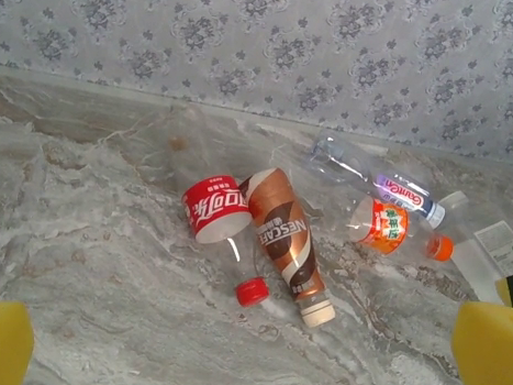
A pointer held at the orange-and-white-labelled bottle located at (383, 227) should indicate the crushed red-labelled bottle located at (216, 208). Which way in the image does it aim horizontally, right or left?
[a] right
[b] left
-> [b]
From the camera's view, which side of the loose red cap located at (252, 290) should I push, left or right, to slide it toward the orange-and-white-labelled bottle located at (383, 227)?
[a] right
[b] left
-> [b]
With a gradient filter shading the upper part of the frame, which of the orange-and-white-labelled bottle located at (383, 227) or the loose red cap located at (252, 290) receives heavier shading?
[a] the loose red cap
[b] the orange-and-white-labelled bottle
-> [b]
